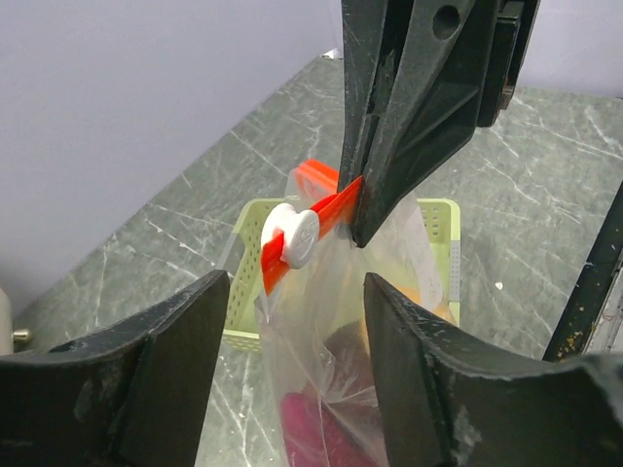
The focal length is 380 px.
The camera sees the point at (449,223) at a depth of 46.0 cm.
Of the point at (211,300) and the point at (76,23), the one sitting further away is the point at (76,23).
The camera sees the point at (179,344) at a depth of 10.1 cm.
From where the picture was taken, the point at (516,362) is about 6.7 cm away.
